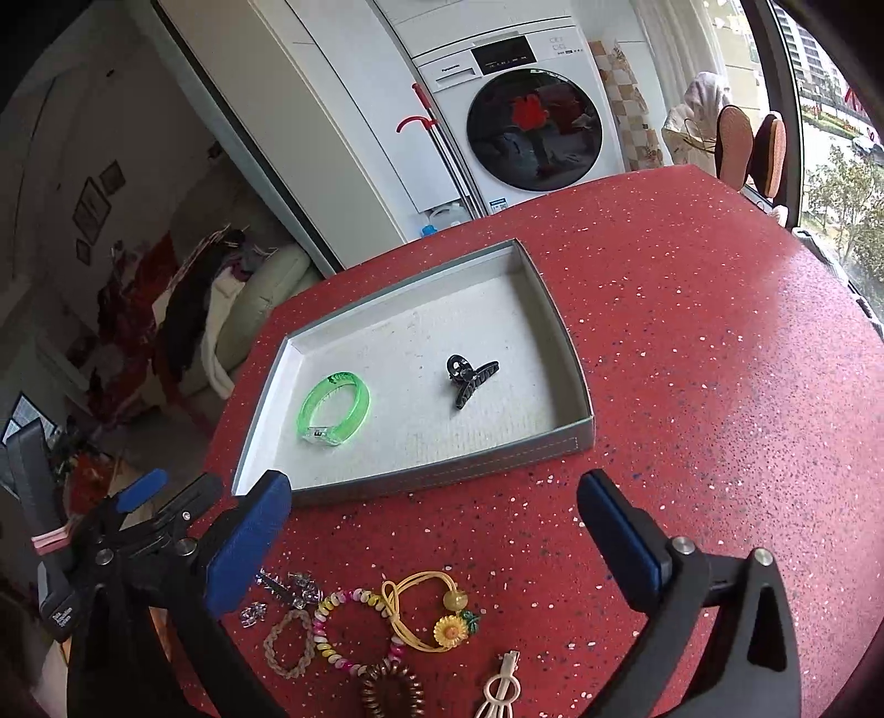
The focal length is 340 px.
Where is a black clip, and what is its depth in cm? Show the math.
Pixel: (462, 372)
Endpoints: (449, 357), (478, 386)
Span in the image = sqrt((478 - 449)**2 + (386 - 357)**2) = 41 px
Real span ~ 2.9 cm
Distance from the camera = focal length * real span / span in the image = 340 * 2.9 / 41 = 24.0 cm
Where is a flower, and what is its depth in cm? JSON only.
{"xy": [449, 629], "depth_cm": 14.3}
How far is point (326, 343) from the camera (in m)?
0.388
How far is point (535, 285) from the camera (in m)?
0.276
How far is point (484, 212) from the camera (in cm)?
119.3
